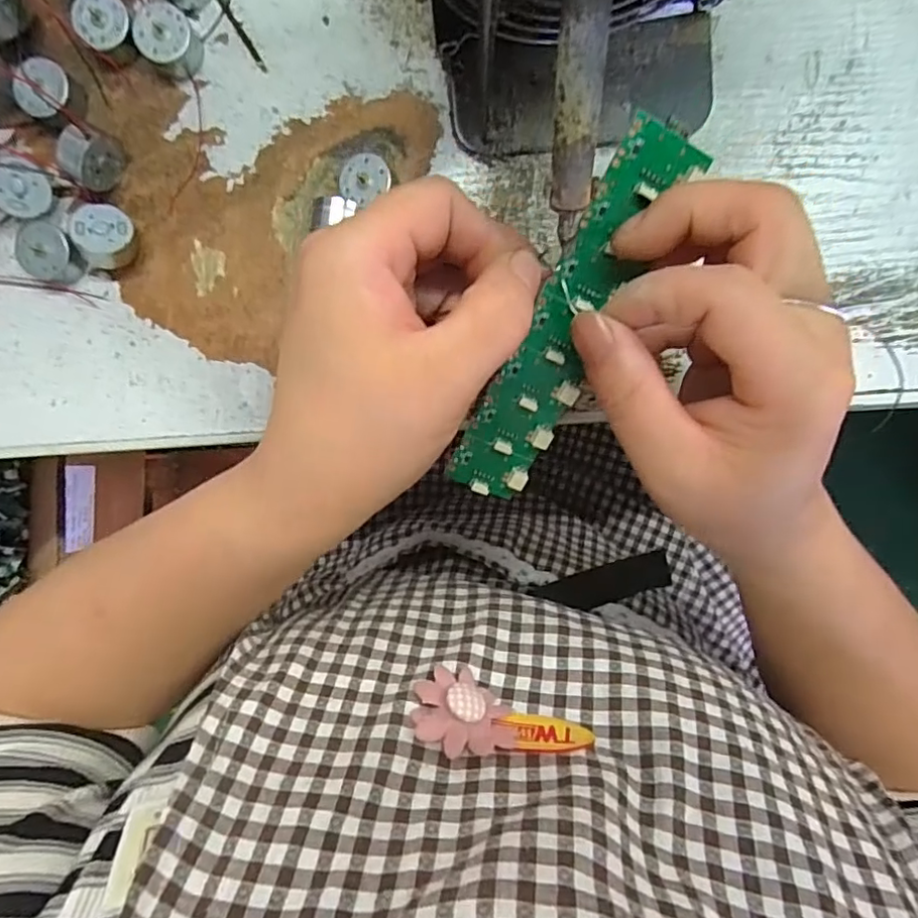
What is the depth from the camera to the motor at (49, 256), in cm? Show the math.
Opposite edges: (15, 255), (80, 256)
Physical size parallel to the image plane ≈ 2.9 cm
Apparent size = √((80 - 15)² + (256 - 255)²) = 65 px
Focal length ≈ 580 px
Distance from the camera = focal length · physical size / apparent size = 580 · 2.9 / 65 = 25.9 cm
